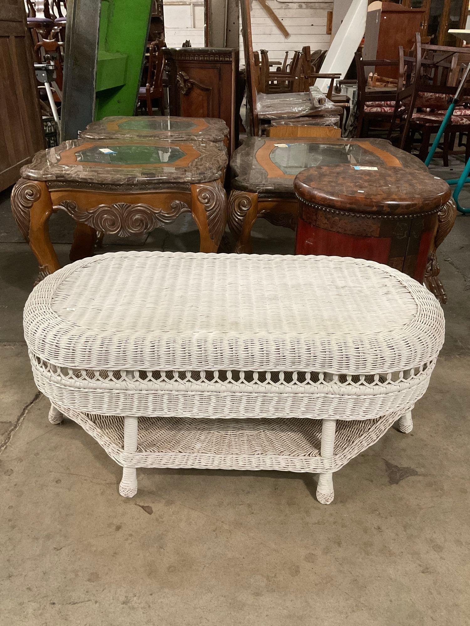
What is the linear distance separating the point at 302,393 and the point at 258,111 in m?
3.03

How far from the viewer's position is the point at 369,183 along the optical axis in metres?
1.77

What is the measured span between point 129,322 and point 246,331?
0.90 feet

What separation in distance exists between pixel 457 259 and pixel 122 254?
84.5 inches

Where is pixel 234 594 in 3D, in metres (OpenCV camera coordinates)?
(0.00, 0.62, 1.09)

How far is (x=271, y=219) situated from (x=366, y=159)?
614 mm

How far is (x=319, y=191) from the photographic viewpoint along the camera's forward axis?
1.72 metres

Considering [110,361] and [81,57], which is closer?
[110,361]

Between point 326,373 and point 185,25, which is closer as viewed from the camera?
point 326,373

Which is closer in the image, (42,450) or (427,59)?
(42,450)

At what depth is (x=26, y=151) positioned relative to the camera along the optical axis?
4.06 metres

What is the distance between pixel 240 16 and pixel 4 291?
3.45 meters

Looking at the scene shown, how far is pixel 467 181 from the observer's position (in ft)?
13.0

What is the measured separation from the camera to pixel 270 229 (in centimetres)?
325

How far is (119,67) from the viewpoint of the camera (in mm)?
3781

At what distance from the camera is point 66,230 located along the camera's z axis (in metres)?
3.20

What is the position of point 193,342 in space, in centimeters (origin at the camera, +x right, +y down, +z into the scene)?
(-9, 6, 108)

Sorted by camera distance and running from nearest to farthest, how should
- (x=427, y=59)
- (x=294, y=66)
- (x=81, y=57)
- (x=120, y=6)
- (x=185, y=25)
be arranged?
(x=81, y=57)
(x=120, y=6)
(x=427, y=59)
(x=294, y=66)
(x=185, y=25)

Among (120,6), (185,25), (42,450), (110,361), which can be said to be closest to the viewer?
(110,361)

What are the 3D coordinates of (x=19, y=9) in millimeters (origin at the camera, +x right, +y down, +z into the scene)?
(-1649, -2331, 3791)

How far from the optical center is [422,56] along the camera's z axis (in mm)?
4406

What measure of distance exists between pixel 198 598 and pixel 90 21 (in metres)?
3.14

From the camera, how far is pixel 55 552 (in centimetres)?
117
